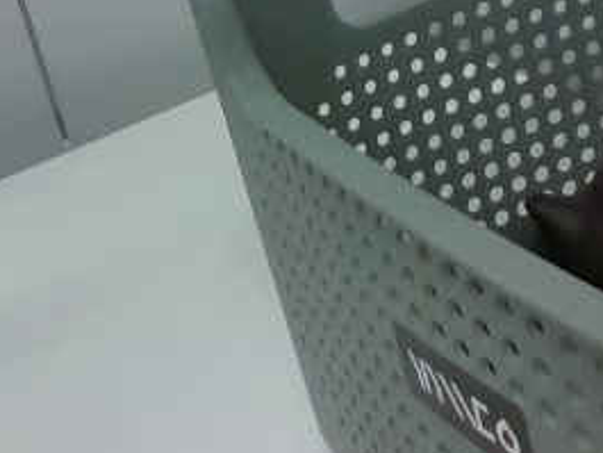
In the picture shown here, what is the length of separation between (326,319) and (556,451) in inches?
4.66

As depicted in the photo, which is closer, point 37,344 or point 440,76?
point 440,76

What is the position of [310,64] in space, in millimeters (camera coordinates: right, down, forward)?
(3, -54, 462)

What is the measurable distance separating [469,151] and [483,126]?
1.0cm

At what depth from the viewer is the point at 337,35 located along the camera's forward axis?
46.3 centimetres

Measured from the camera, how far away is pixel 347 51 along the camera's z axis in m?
0.47

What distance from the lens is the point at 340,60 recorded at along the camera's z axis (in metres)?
0.47

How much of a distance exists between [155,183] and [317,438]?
0.24m

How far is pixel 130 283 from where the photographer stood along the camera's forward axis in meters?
0.62

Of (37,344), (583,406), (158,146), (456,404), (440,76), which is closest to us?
(583,406)

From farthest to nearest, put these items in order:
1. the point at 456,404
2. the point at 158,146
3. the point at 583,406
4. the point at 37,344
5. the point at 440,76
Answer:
the point at 158,146, the point at 37,344, the point at 440,76, the point at 456,404, the point at 583,406

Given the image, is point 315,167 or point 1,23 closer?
point 315,167

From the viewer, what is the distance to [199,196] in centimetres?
67.8

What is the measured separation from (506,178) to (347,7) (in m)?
0.37

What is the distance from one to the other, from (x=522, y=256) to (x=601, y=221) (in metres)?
0.23

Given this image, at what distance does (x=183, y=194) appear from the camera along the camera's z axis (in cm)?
68.2

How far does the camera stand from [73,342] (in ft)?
1.91

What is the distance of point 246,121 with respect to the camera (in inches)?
15.35

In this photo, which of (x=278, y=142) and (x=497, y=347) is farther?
(x=278, y=142)

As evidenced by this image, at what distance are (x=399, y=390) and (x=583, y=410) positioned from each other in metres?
0.10

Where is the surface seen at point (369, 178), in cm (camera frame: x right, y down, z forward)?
(1.5, -1.1, 31.0)

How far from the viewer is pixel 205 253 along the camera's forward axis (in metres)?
0.62

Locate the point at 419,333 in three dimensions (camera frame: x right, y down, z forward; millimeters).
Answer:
(28, 25, 330)
